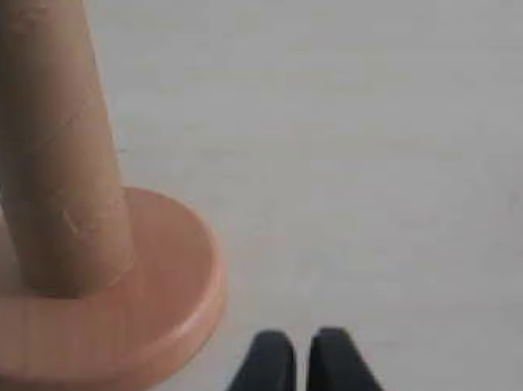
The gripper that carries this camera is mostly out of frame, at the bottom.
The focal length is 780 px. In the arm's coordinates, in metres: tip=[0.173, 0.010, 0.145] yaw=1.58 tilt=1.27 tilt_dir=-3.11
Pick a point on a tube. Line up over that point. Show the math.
Tube: at (10, 53)
Where the gripper would land: below the image
Error right in the image ≈ -0.102 m
Error up in the image ≈ 0.164 m
Image right, in the arm's axes = (cos(yaw), sin(yaw)) = (cos(1.58), sin(1.58)) = (-0.009, 1.000)
Image up, in the arm's axes = (-sin(yaw), cos(yaw)) = (-1.000, -0.009)
Move = error right × image right + error up × image up = -0.102 × (-0.009, 1.000) + 0.164 × (-1.000, -0.009) = (-0.163, -0.103) m
New position = tip + move = (0.173, 0.010) + (-0.163, -0.103) = (0.010, -0.093) m
Length of the move = √((-0.163)² + (-0.103)²) = 0.193 m
Lined up already (within 0.02 m)? 0.193 ≥ 0.02, so no
